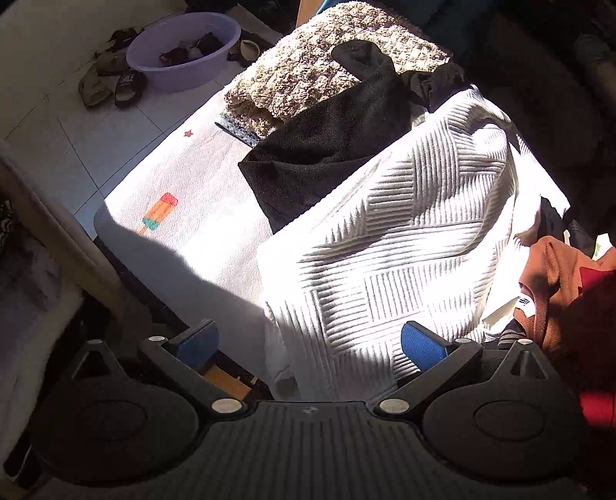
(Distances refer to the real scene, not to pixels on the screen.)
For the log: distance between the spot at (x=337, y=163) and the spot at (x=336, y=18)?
roughly 23.7 centimeters

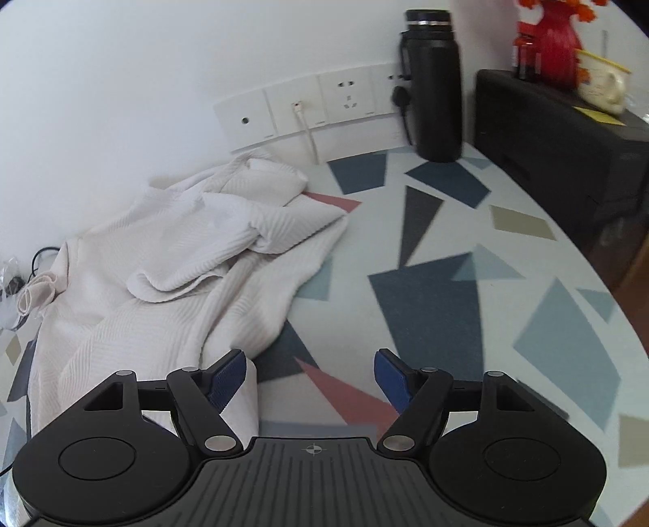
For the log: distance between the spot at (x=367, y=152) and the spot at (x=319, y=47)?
roughly 20.6 centimeters

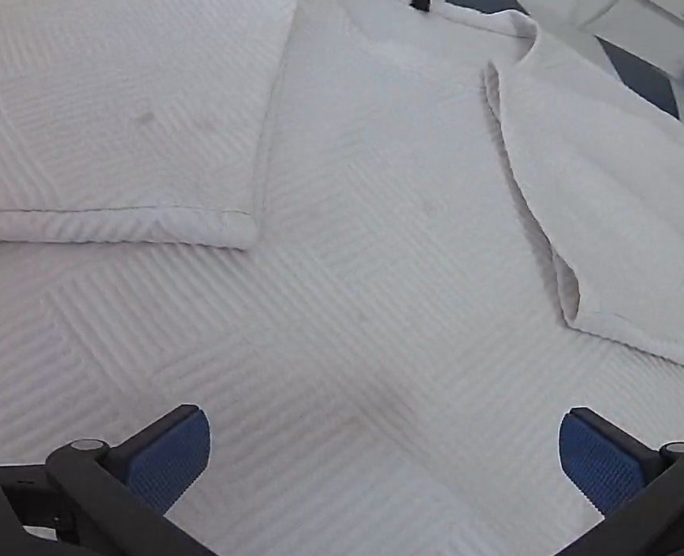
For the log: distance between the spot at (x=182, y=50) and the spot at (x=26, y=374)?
roughly 19.7 centimeters

